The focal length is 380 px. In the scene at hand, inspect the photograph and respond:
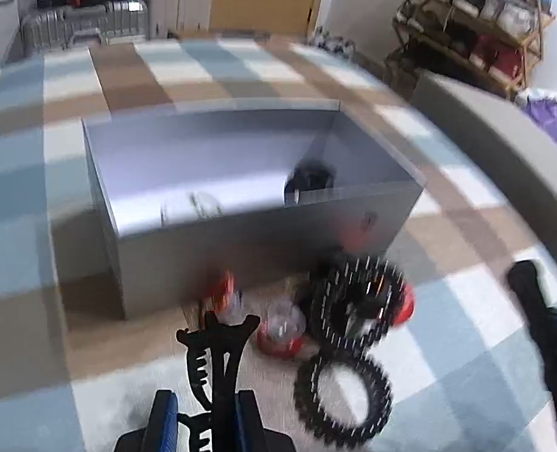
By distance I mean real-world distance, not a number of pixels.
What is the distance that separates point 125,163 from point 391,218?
0.166m

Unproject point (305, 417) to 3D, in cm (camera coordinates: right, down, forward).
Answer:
(1.5, 8.9, 16.1)

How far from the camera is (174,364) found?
6.43 inches

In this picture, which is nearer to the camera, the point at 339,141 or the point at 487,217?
the point at 339,141

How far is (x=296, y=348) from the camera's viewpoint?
18.4cm

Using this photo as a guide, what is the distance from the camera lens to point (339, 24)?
2.215 metres

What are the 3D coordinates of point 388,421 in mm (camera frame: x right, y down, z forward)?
(62, 97, 170)

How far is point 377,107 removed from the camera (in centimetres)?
47.4

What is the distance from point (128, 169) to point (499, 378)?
282mm

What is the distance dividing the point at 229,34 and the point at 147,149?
220.7cm

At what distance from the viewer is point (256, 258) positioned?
19.2 cm

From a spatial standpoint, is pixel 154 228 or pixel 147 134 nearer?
pixel 154 228

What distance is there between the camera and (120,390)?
14.7cm

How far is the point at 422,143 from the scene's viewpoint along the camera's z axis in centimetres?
43.1

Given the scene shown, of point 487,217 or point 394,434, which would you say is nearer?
point 394,434

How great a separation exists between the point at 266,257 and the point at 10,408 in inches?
5.86

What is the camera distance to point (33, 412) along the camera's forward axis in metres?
0.126

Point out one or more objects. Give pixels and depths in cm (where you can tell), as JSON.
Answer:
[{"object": "open grey box", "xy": [265, 254], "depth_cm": 19.3}, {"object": "black comb-toothed hair clip", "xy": [226, 358]}]
